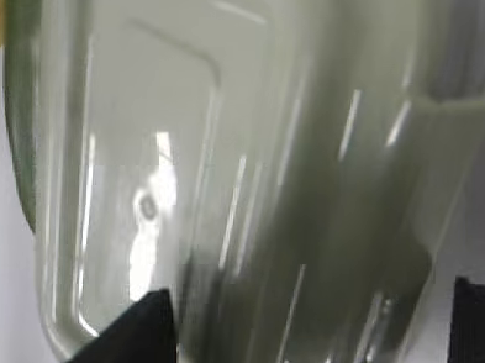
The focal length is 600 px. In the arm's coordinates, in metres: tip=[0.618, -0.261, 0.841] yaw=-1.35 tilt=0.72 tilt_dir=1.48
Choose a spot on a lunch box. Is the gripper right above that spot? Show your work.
Lunch box: at (256, 152)
Spot straight below the gripper: (313, 329)
Error right in the image ≈ -0.005 m
Error up in the image ≈ 0.036 m
Image right, in the arm's axes = (cos(yaw), sin(yaw)) = (cos(-1.35), sin(-1.35)) = (0.219, -0.976)
Image up, in the arm's axes = (-sin(yaw), cos(yaw)) = (0.976, 0.219)
Move = error right × image right + error up × image up = -0.005 × (0.219, -0.976) + 0.036 × (0.976, 0.219) = (0.034, 0.013) m
Target = tip + move = (0.618, -0.261) + (0.034, 0.013) = (0.652, -0.248) m
Distance to move = √(0.034² + 0.013²) = 0.036 m
Lined up (within 0.02 m)? 0.036 ≥ 0.02, so no
